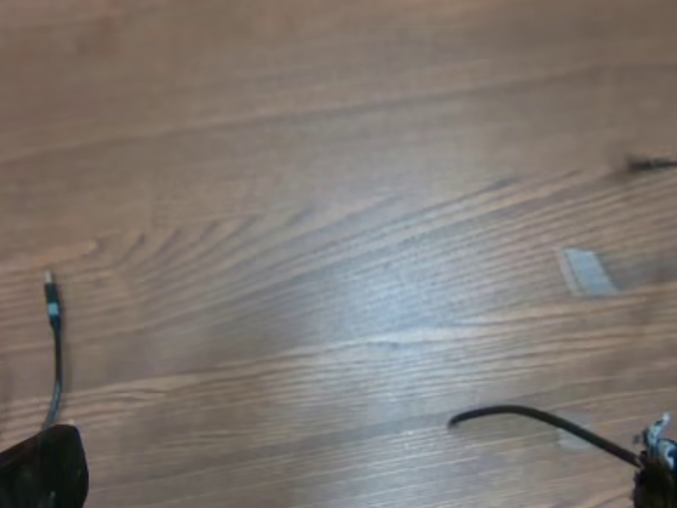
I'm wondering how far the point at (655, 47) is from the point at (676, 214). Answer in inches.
approximately 6.8 inches
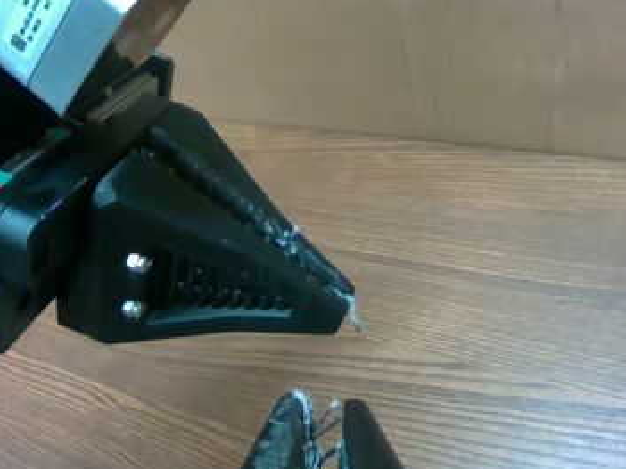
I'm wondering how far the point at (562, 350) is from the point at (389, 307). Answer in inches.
approximately 6.5 inches
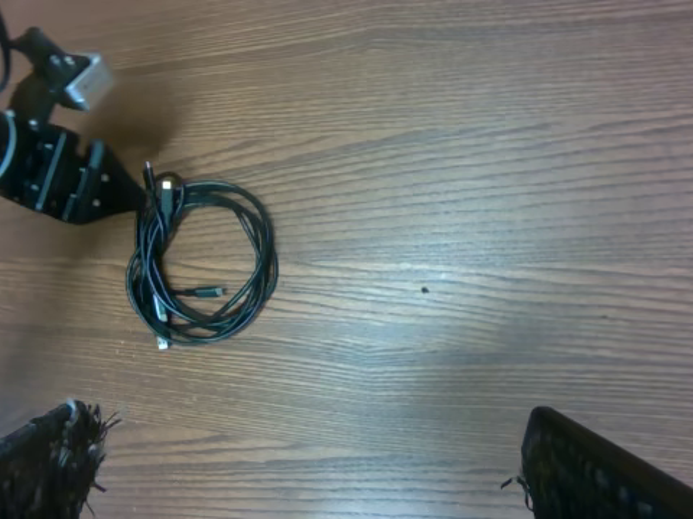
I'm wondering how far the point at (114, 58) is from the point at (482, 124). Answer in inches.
approximately 15.7 inches
